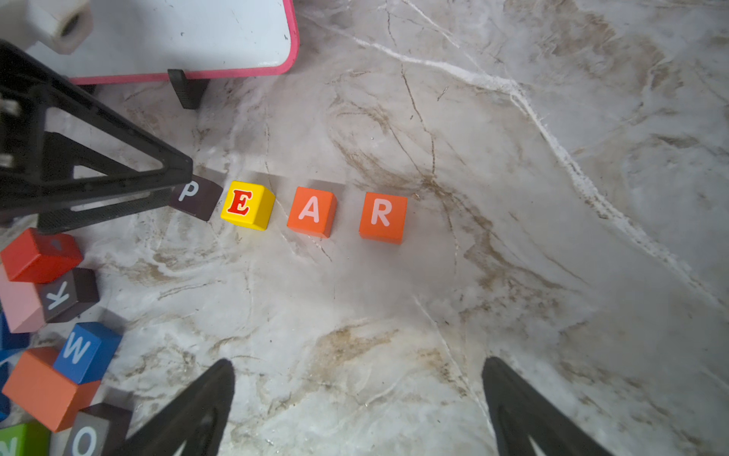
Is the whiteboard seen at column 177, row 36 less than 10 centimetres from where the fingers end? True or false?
False
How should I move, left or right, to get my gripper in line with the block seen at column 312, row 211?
Left
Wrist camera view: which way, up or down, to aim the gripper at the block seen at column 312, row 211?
Up
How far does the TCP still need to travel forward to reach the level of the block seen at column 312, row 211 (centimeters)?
10.7 centimetres
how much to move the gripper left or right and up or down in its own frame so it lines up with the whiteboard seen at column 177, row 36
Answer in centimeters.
Left by 15.1 centimetres and up by 12.4 centimetres
